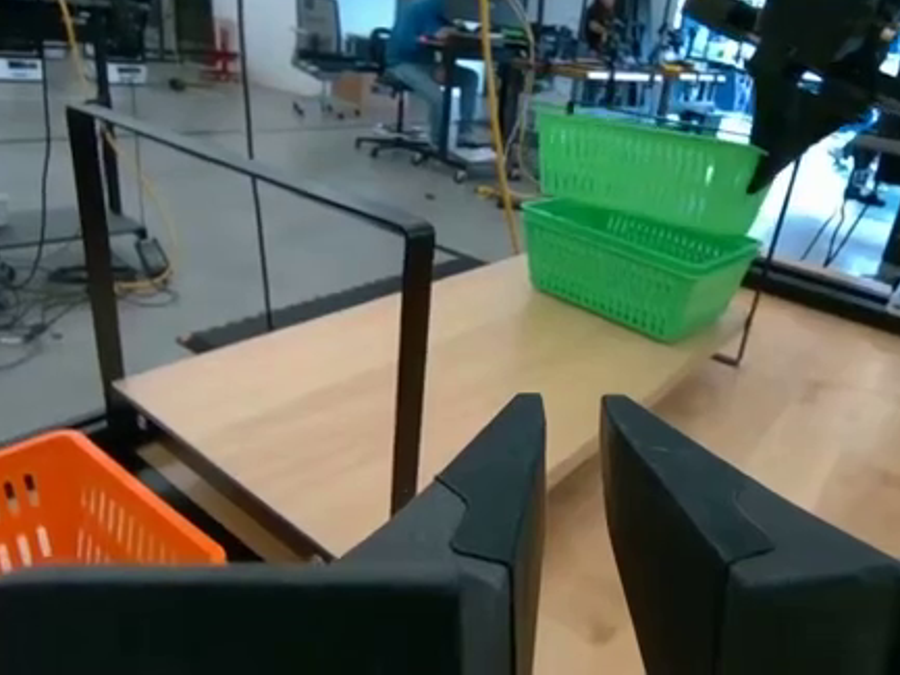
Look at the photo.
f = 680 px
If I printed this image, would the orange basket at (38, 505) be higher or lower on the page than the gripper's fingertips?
Lower
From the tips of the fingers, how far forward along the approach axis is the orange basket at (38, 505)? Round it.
13 cm
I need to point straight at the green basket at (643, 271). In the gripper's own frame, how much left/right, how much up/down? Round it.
Right by 8 cm; down by 8 cm
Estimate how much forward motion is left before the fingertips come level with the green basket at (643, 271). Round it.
35 cm
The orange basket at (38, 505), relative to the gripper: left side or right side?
Left
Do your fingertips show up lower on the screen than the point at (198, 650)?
No
